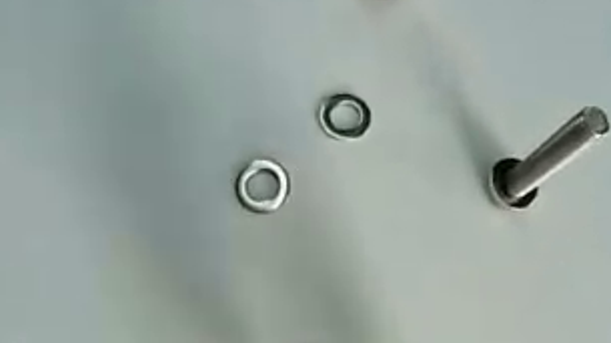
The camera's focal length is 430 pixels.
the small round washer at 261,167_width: 1.9 cm
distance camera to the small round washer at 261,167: 15.1 cm
